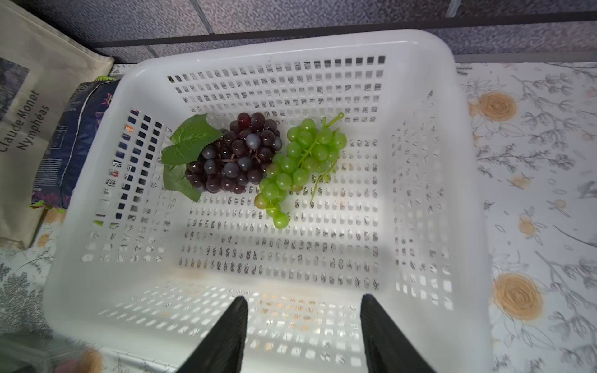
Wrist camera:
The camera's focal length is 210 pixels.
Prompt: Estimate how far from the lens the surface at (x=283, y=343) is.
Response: Roughly 14.8 centimetres

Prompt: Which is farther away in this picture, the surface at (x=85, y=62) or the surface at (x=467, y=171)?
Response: The surface at (x=85, y=62)

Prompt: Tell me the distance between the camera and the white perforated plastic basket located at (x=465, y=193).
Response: Roughly 14.5 centimetres

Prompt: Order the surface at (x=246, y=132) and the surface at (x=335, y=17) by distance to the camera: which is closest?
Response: The surface at (x=246, y=132)

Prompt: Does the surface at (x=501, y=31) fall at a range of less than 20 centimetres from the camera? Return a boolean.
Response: False

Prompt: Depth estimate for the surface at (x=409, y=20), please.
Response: Roughly 29.0 centimetres

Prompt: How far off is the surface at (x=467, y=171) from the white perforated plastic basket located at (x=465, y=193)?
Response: Roughly 1.5 centimetres

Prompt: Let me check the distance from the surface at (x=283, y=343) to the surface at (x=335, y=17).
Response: Roughly 37.3 centimetres

